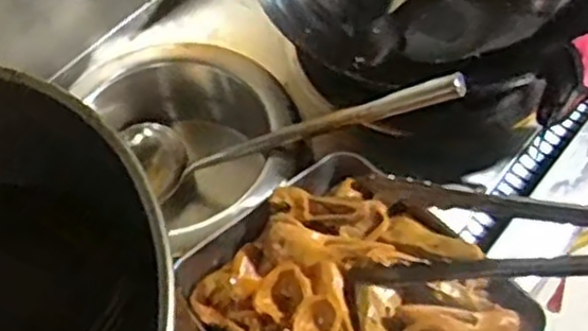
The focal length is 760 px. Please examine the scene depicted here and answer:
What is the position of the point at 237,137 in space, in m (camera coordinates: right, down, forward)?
(-0.072, -0.036, 0.982)

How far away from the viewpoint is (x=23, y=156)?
68.7cm

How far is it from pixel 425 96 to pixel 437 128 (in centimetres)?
14.7

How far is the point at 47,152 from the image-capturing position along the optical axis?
0.688 meters

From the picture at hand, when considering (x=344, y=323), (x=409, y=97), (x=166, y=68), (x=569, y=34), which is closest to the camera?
(x=344, y=323)

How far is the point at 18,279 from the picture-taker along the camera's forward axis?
722 millimetres

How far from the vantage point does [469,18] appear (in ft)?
2.982

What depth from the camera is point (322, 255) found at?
2.373 feet

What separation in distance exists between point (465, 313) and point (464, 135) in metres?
0.263

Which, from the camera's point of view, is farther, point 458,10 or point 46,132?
point 458,10

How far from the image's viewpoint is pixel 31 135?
67.7 cm

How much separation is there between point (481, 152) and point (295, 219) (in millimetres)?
253

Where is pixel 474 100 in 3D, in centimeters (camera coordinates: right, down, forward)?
(20.3, -7.3, 85.2)

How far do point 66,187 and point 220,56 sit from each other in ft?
0.986

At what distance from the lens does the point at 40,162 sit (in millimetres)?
692

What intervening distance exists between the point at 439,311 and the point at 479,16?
0.398m

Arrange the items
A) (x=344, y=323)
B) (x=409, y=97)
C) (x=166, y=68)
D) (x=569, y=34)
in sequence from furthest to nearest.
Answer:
(x=166, y=68), (x=569, y=34), (x=409, y=97), (x=344, y=323)

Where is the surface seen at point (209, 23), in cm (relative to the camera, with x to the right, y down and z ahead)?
(-11.3, -18.9, 101.8)

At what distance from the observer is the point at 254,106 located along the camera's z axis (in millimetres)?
929

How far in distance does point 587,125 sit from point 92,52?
1.987 feet

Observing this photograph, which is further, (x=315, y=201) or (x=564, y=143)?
(x=564, y=143)

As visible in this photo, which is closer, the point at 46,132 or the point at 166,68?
the point at 46,132

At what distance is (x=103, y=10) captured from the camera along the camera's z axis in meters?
0.964
